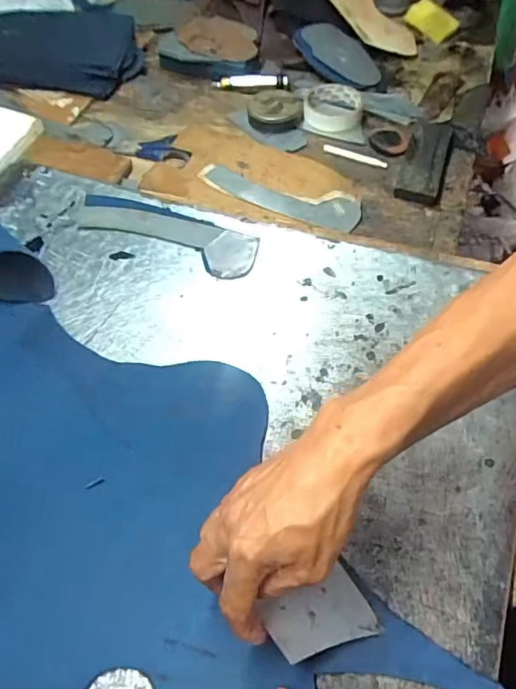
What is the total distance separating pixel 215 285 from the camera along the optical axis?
0.556 metres

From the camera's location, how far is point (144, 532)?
41.9 centimetres

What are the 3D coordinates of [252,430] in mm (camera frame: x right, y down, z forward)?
(-5, 76, 459)

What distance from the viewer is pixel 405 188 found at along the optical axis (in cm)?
64.5

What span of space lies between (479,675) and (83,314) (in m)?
0.460

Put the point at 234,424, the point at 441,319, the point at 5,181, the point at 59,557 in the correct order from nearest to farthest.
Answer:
the point at 441,319, the point at 59,557, the point at 234,424, the point at 5,181

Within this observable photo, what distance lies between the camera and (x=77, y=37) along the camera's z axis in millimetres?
837

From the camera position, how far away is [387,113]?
0.784 metres

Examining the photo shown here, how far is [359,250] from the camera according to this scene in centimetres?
56.3

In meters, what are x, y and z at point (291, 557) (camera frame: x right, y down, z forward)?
(0.019, 0.122, 0.297)

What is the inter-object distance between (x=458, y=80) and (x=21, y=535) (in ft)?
2.848

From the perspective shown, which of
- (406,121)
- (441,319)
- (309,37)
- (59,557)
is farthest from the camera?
(309,37)

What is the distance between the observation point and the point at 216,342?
1.676 feet

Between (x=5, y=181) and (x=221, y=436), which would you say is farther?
(x=5, y=181)

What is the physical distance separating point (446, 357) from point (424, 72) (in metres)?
0.730

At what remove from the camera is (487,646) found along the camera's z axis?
14.13 inches

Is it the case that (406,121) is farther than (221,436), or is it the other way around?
(406,121)

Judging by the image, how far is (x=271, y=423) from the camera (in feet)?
1.521

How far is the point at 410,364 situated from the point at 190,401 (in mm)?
225

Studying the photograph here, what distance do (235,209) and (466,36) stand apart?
0.599 meters

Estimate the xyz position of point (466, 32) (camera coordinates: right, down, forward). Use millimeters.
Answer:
(361, -541, 897)

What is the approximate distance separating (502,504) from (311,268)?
0.289 metres

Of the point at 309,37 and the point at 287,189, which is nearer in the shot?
the point at 287,189
